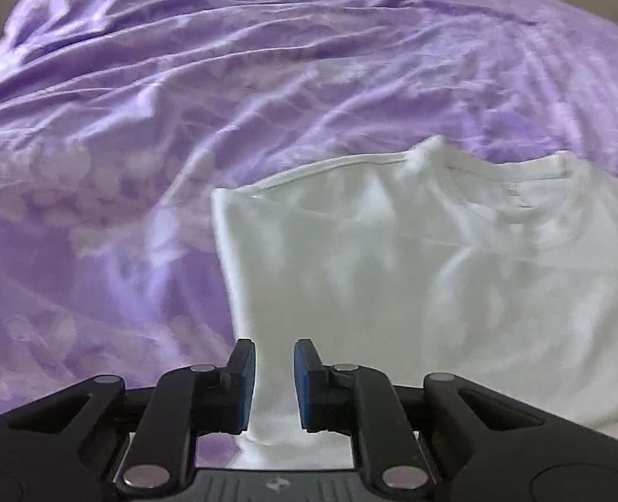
Q1. As seen in the photo, which lies farther from the camera: the spot at (228, 125) or the purple bedspread at pixel (98, 158)?
A1. spot at (228, 125)

Q2. please estimate depth for the spot at (101, 259)
Report lengths in cm. Digits only.
A2. 29.8

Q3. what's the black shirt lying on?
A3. the shirt is white, and it's on purple patterned fabric.

Q4. What distance separates the spot at (372, 133) from the camera? Report lengths in cm. Digits only.
A4. 42.2

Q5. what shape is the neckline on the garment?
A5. it's a rounded, curved neckline.

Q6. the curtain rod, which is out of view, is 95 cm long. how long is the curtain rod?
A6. 95 cm

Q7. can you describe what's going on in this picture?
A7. a plain white garment is laid out on rumpled purple fabric with a pale floral pattern. a dark two-fingered gripper reaches in from the bottom, with its fingers open over the garment.

